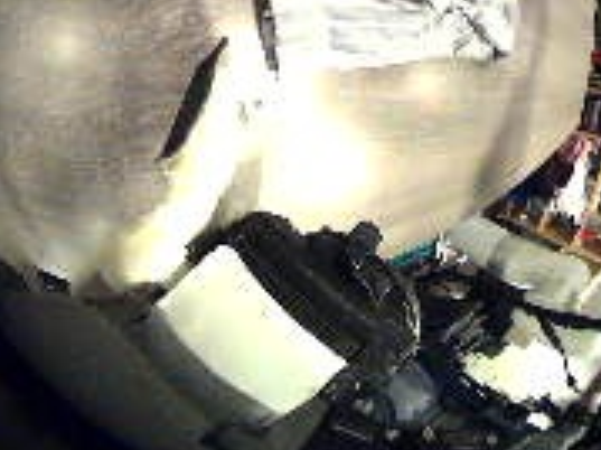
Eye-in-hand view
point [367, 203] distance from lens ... 30 cm
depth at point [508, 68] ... 25 cm
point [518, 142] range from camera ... 37 cm
